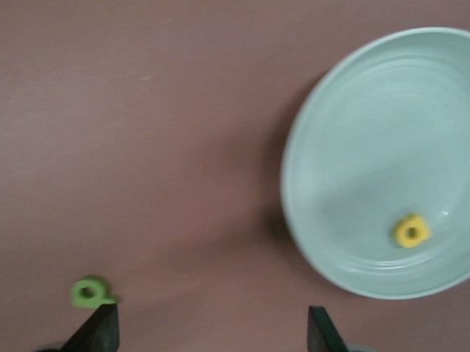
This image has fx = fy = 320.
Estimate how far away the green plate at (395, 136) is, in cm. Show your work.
True span ≈ 19.4 cm
Edge pixels: (391, 35), (391, 298)
Span in the image = 298 − 35 = 263 px
Distance = focal length × true span ÷ span in the image = 320 × 19.4 ÷ 263 = 23.6 cm
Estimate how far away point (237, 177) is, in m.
0.247
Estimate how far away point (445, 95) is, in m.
0.242
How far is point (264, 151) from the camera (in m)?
0.244
